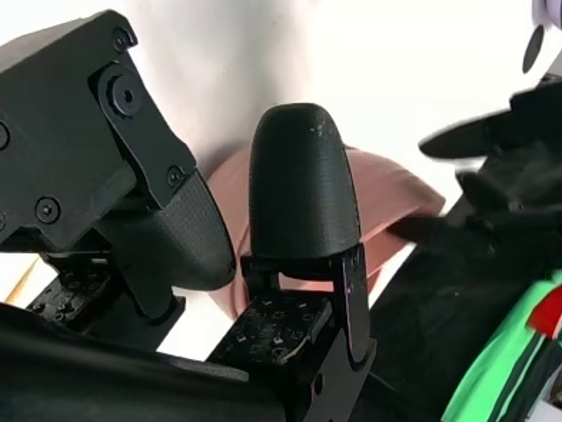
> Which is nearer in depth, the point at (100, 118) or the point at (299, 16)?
point at (100, 118)
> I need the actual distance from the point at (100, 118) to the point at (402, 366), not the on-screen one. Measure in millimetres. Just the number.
897
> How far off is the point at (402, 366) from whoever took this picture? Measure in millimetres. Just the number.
912
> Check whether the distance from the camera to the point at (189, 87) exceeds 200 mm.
yes
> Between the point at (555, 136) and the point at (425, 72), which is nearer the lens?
point at (555, 136)
